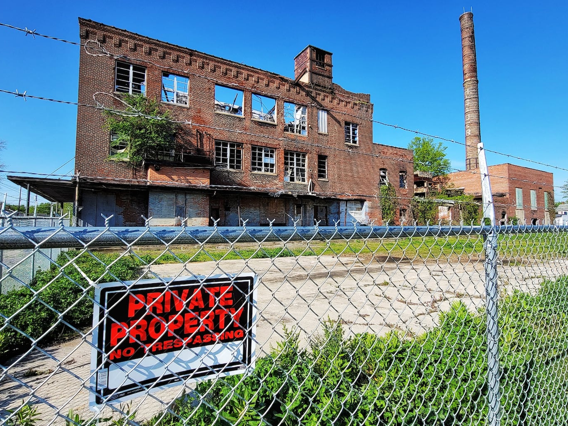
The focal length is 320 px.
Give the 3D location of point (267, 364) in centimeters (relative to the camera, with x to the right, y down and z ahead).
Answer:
(-11, 102, 214)

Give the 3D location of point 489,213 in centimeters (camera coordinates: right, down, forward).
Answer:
(140, 1, 213)

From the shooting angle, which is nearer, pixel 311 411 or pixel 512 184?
pixel 311 411

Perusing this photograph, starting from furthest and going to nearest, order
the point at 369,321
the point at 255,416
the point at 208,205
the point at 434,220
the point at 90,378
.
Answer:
the point at 434,220 > the point at 208,205 > the point at 369,321 > the point at 255,416 > the point at 90,378

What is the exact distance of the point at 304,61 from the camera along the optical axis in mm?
23068

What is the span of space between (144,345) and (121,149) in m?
17.5

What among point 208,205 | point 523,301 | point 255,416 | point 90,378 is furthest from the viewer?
point 208,205

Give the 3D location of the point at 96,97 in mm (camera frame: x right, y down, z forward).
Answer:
(-9241, -5725, 15834)

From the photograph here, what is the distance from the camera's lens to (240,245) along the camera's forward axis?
2107mm

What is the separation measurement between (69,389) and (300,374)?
8.77 ft

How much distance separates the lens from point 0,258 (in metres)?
5.14

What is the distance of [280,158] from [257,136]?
218 cm

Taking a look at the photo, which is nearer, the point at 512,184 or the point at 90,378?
the point at 90,378

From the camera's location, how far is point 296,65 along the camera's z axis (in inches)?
948

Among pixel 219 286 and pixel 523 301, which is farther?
pixel 523 301

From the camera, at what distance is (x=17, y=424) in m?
2.21

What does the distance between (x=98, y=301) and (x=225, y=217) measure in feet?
59.3

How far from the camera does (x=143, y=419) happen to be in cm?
269

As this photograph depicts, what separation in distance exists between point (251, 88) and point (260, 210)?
7894 mm

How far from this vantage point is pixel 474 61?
81.4ft

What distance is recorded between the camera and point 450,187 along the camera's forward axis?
3722cm

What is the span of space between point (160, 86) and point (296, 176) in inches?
385

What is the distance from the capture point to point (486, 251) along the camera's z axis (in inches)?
77.8
